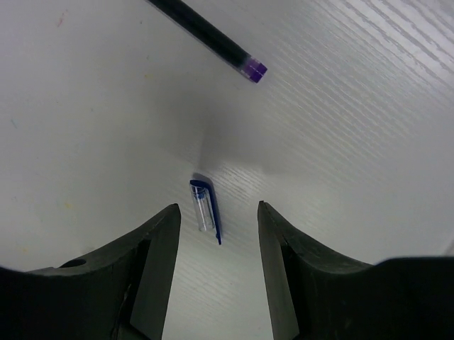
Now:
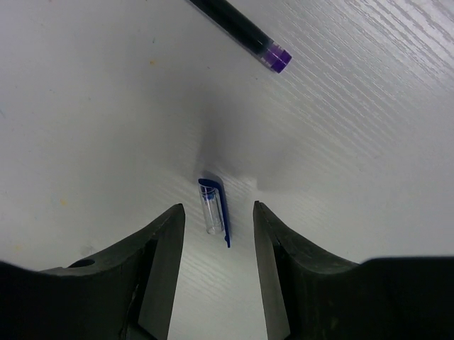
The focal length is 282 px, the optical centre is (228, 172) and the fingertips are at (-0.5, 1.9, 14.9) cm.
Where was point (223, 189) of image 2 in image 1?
[213, 188]
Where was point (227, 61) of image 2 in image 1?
[212, 74]
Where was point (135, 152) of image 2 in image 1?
[133, 157]
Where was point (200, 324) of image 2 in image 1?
[196, 322]
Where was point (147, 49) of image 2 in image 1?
[142, 65]
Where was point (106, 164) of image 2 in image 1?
[106, 168]
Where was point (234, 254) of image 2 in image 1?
[226, 251]
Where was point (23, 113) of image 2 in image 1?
[30, 122]
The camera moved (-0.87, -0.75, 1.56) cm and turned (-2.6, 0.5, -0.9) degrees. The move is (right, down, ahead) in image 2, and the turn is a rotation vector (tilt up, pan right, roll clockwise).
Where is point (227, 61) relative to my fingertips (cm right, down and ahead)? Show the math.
In image 1: (212, 74)
Lens distortion: small
Without the rotation = (212, 74) rotated by (2.6, -0.5, 0.9) degrees = (211, 59)
Disparity in x = 211 − 227 = -16 px
Pixels from centre = 211 − 228 = -17 px
Depth = (focal length × move right − pixels from centre × move ahead) ÷ disparity = (282 × (-0.87) − (-17) × 1.56) ÷ (-16) = (-245.34 − (-26.52)) ÷ (-16) = -218.82 ÷ (-16) = 13.7 cm
Right of the camera = (x − centre x) × depth ÷ focal length = (227 − 228) × 13.7 ÷ 282 = 0.0 cm
Down from the camera = (y − centre y) × depth ÷ focal length = (61 − 172) × 13.7 ÷ 282 = -5.4 cm
Offset = (right, down, depth) − fingertips = (0.0, -5.4, 13.7) − (-0.5, 1.9, 14.9) = (0.5, -7.3, -1.2) cm
Is that point where the fingertips would close? no
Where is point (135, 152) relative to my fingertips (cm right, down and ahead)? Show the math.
In image 1: (133, 157)
Lens distortion: small
Without the rotation = (133, 157) rotated by (2.6, -0.5, 0.9) degrees = (130, 143)
Disparity in y = 143 − 152 = -9 px, too small to triangulate
Estimated depth ≈ 16.2 cm
Right of the camera = (x − centre x) × depth ÷ focal length = (135 − 228) × 16.2 ÷ 282 = -5.3 cm
Down from the camera = (y − centre y) × depth ÷ focal length = (152 − 172) × 16.2 ÷ 282 = -1.1 cm
Offset = (right, down, depth) − fingertips = (-5.3, -1.1, 16.2) − (-0.5, 1.9, 14.9) = (-4.8, -3.0, 1.3) cm
Is that point where the fingertips would close? no
